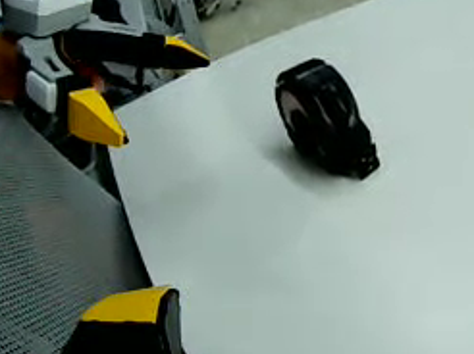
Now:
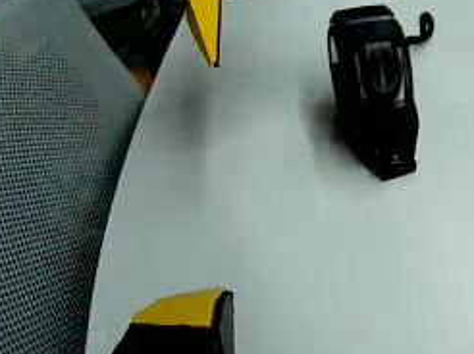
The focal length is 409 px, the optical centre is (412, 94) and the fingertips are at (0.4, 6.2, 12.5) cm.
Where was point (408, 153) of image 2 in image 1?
[372, 154]
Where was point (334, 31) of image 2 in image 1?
[286, 88]
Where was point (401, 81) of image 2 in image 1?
[350, 106]
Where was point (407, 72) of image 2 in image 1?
[350, 98]
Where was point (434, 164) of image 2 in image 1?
[390, 158]
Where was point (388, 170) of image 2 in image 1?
[363, 170]
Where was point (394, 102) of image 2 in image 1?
[348, 124]
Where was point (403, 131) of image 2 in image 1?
[362, 140]
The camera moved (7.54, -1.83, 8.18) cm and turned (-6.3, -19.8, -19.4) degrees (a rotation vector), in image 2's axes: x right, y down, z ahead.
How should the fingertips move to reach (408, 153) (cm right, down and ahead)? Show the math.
In image 1: (372, 154)
Lens distortion: small
Corrected for the turn = (372, 154) rotated by (6.3, 19.8, 19.4) degrees = (502, 117)
Shift in x = 502 − 408 = 94 px
Pixels from centre = 502 − 412 = 90 px
Depth = (focal length × move right − pixels from centre × move ahead) ÷ shift = (409 × 7.54 − 90 × 8.18) ÷ 94 = (3083.86 − 736.2) ÷ 94 = 2347.66 ÷ 94 = 25.0 cm
Right of the camera = (x − centre x) × depth ÷ focal length = (408 − 412) × 25.0 ÷ 409 = -0.2 cm
Down from the camera = (y − centre y) × depth ÷ focal length = (153 − 94) × 25.0 ÷ 409 = 3.6 cm
Offset = (right, down, depth) − fingertips = (-0.2, 3.6, 25.0) − (0.4, 6.2, 12.5) = (-0.6, -2.6, 12.5) cm
Between the fingers? no
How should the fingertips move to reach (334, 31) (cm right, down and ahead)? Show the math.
In image 1: (286, 88)
Lens distortion: small
Corrected for the turn = (286, 88) rotated by (6.3, 19.8, 19.4) degrees = (444, 27)
Shift in x = 444 − 334 = 110 px
Pixels from centre = 444 − 412 = 32 px
Depth = (focal length × move right − pixels from centre × move ahead) ÷ shift = (409 × 7.54 − 32 × 8.18) ÷ 110 = (3083.86 − 261.76) ÷ 110 = 2822.1 ÷ 110 = 25.7 cm
Right of the camera = (x − centre x) × depth ÷ focal length = (334 − 412) × 25.7 ÷ 409 = -4.9 cm
Down from the camera = (y − centre y) × depth ÷ focal length = (31 − 94) × 25.7 ÷ 409 = -4.0 cm
Offset = (right, down, depth) − fingertips = (-4.9, -4.0, 25.7) − (0.4, 6.2, 12.5) = (-5.3, -10.2, 13.2) cm
Between the fingers? no
